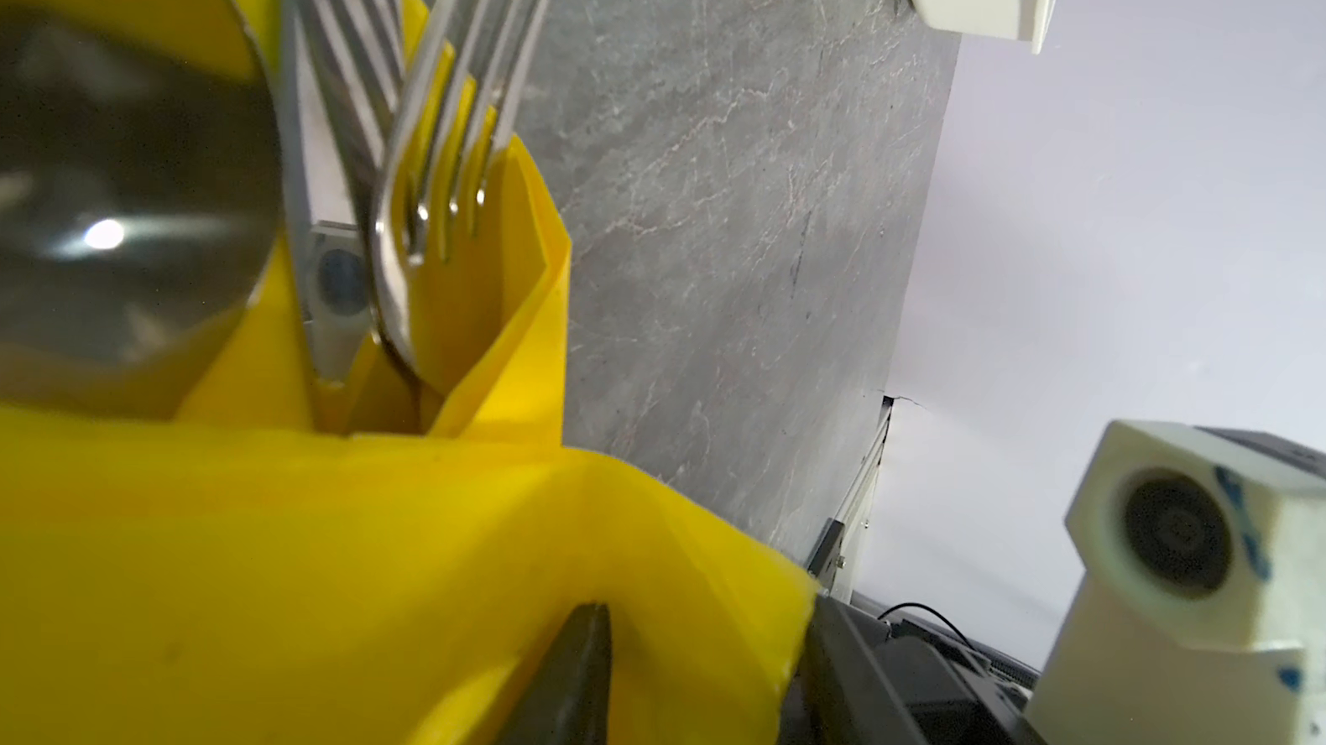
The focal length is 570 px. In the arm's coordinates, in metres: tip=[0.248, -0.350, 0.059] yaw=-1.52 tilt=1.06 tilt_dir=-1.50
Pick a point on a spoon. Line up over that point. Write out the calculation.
Spoon: at (63, 184)
Where the gripper would land: (504, 540)
Gap right in the image ≈ -0.039 m
Gap up in the image ≈ 0.075 m
Image right, in the arm's axes = (cos(yaw), sin(yaw)) = (cos(-1.52), sin(-1.52)) = (0.051, -0.999)
Image up, in the arm's axes = (-sin(yaw), cos(yaw)) = (0.999, 0.051)
Move = gap right * image right + gap up * image up = -0.039 * (0.051, -0.999) + 0.075 * (0.999, 0.051) = (0.073, 0.043) m
New position = tip + move = (0.248, -0.350) + (0.073, 0.043) = (0.321, -0.307) m
Distance to move = sqrt(0.073^2 + 0.043^2) = 0.085 m
Already lined up (within 0.02 m)? 0.085 >= 0.02, so no
